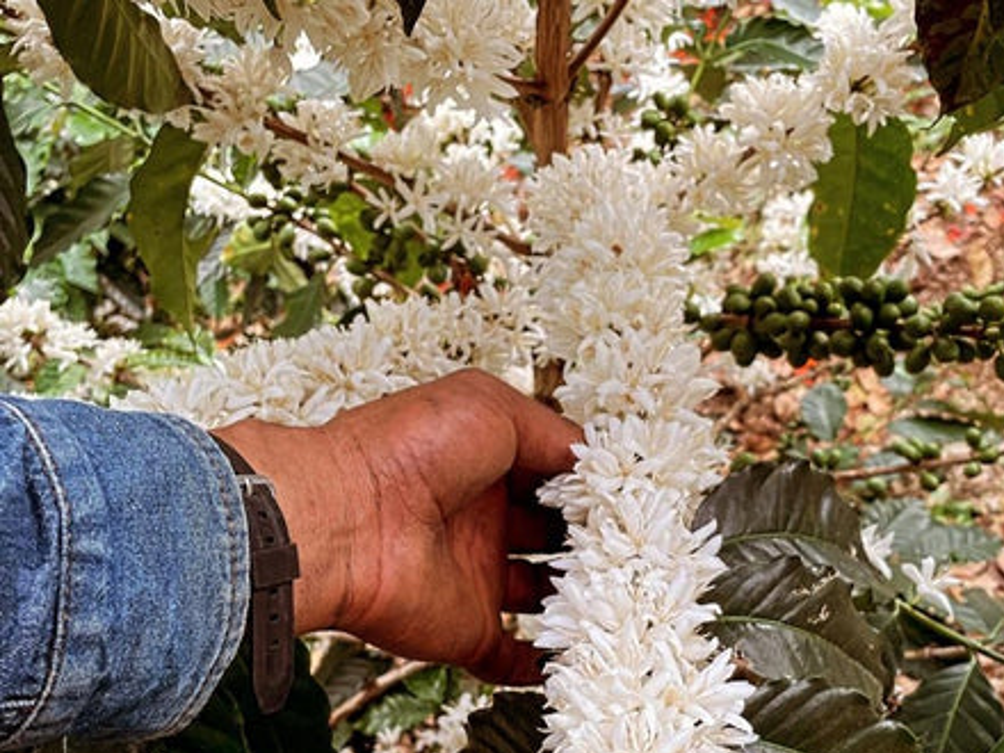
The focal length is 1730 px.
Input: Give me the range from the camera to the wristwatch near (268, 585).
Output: 54.8 centimeters
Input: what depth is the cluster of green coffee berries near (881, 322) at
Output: 75.1 centimeters
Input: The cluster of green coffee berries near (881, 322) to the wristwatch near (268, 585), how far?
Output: 32.5 centimeters
